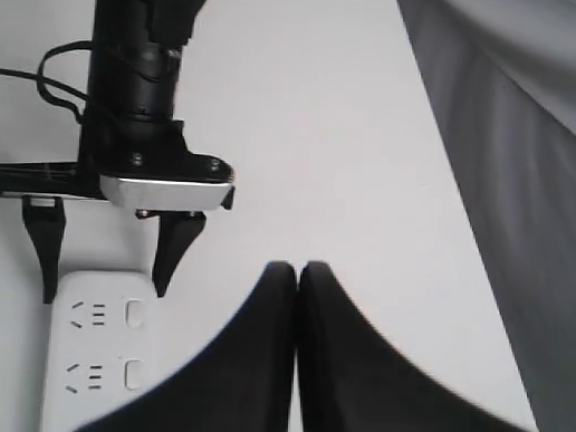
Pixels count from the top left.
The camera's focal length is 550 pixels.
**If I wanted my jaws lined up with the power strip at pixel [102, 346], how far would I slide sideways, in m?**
0.129 meters left, more or less.

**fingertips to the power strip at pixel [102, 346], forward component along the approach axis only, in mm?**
Looks like 218 millimeters.

